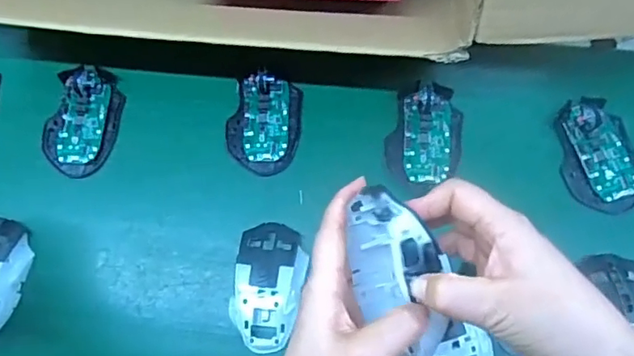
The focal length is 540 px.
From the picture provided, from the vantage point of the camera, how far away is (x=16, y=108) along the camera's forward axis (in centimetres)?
58.1

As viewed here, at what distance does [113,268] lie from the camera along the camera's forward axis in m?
0.53

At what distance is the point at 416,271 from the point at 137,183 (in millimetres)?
346

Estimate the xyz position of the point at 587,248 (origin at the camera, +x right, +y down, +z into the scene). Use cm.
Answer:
(25.8, 6.8, 52.0)

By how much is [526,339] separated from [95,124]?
18.32 inches

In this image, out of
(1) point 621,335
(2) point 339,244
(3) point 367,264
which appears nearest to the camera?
(1) point 621,335

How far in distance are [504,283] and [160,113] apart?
410 millimetres

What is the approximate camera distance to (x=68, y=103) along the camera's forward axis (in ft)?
1.86

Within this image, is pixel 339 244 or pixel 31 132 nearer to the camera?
pixel 339 244

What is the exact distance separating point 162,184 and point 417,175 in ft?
0.84

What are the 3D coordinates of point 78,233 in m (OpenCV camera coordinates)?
(-0.238, 0.055, 0.545)

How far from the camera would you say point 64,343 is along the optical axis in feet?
1.72

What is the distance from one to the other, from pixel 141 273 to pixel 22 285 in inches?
4.57

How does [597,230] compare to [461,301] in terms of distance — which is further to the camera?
[597,230]

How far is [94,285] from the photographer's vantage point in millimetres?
531

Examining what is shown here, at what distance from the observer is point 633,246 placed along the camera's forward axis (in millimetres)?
517

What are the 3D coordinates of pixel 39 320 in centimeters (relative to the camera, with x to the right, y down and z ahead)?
(-26.9, 13.8, 52.7)

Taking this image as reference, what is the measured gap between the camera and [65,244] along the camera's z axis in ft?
1.78

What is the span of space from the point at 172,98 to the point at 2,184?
19.4 centimetres

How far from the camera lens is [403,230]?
29.7 cm

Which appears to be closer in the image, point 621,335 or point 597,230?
point 621,335

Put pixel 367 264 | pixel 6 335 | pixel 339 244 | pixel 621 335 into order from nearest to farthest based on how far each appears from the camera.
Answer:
pixel 621 335, pixel 339 244, pixel 367 264, pixel 6 335

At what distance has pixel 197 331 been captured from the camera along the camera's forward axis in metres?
0.52
